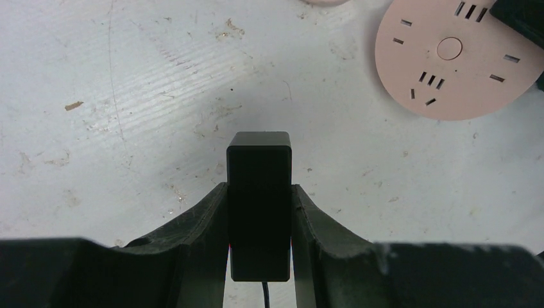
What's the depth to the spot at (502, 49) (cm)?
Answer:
About 16.0 cm from the camera.
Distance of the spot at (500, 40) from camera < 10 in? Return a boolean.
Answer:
true
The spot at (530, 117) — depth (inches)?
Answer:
Around 11.0 in.
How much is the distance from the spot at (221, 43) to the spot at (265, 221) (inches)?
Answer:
Looks like 5.6 in.
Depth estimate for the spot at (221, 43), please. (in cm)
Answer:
Roughly 20.6 cm.
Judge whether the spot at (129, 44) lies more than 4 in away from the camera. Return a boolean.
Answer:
true
